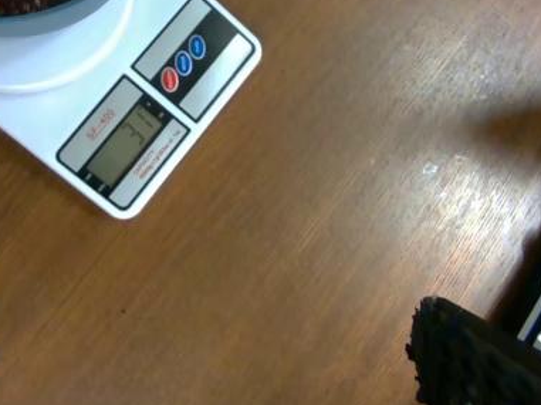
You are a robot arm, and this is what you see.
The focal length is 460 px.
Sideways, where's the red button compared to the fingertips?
left: 0.9 inches
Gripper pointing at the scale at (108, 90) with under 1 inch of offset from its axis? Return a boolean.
false
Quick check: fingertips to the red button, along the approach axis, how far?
8.7 inches
